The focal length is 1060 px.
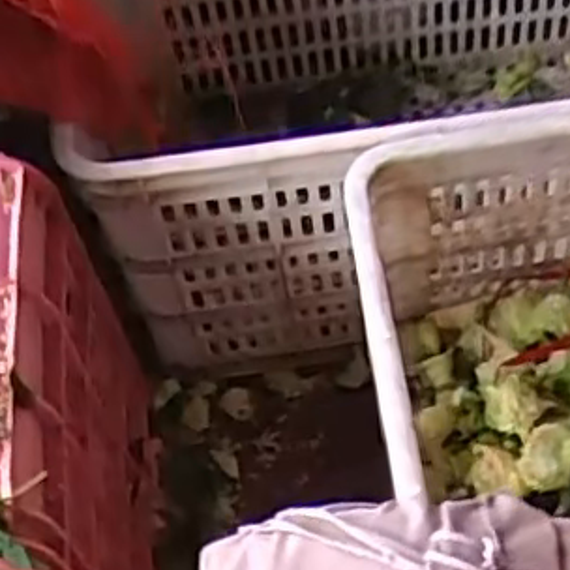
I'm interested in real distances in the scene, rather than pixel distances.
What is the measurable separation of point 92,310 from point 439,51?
1.786 feet

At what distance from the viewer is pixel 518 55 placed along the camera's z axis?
1.150 metres

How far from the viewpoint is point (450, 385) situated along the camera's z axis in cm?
81.5

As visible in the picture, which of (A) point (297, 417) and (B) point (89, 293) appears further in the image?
(A) point (297, 417)

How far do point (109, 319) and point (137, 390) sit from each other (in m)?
0.110

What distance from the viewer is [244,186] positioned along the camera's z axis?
2.508 ft

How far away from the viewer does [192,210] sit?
77.1 cm

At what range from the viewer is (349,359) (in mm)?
957

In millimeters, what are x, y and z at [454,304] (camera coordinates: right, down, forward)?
(139, 16, 869)

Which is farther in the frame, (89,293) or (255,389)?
(255,389)

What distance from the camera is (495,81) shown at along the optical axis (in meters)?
1.120

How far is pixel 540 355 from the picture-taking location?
785 mm

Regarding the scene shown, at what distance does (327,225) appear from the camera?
817mm

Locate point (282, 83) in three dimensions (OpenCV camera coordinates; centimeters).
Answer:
(-0.1, -22.5, 123.6)

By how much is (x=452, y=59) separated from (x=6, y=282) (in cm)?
66.6

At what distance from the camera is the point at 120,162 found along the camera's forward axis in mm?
740

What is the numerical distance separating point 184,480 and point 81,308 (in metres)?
0.184

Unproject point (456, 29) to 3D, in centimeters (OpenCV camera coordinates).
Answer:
(17.8, -26.1, 111.8)

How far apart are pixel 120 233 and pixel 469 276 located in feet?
0.918

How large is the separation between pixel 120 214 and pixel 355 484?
0.309 meters
